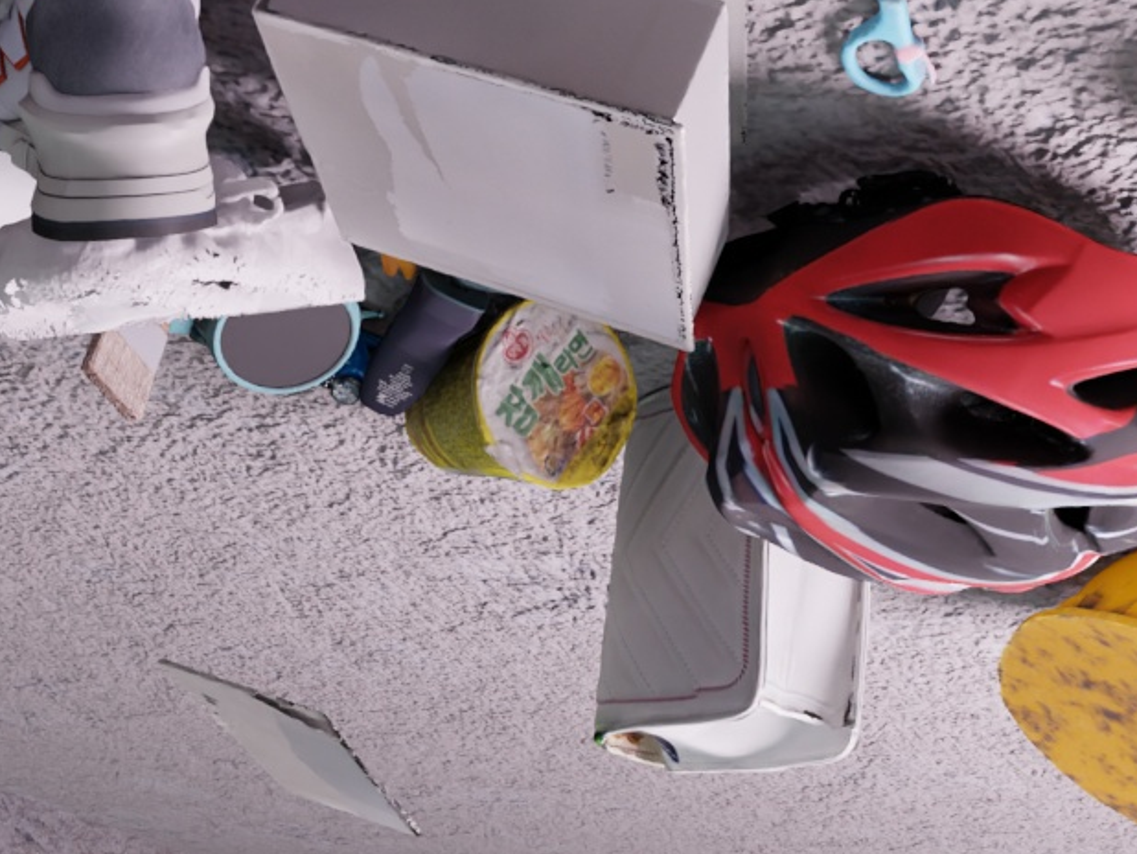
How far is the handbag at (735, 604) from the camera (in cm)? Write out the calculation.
Edges: (665, 393), (665, 770)
True size ≈ 20.2 cm
Size in the image = 770 - 393 = 377 px
Focal length ≈ 1690 px
Distance = focal length × true size / size in the image = 1690 × 20.2 / 377 = 90.6 cm
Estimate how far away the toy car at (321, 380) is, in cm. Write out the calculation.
Edges: (198, 333), (376, 345)
True size ≈ 9.8 cm
Size in the image = √((376 - 198)² + (345 - 333)²) = 178 px
Distance = focal length × true size / size in the image = 1690 × 9.8 / 178 = 93.0 cm
